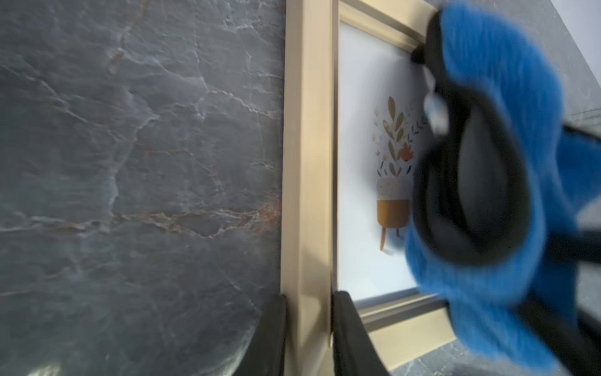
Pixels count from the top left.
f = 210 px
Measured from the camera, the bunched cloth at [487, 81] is 9.6 cm away.
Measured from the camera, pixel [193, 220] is 8.9 cm away.
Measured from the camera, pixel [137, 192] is 8.1 cm away.
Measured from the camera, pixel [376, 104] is 13.0 cm away.
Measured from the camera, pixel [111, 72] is 7.9 cm away.
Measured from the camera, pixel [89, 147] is 7.6 cm away.
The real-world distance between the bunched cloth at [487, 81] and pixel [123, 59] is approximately 15.4 cm.
